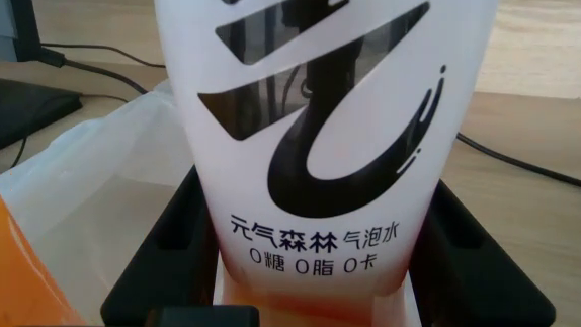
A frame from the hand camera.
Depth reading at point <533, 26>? 33.6 cm
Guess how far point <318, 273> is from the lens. 7.9 cm
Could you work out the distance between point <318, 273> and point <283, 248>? 1.1 cm
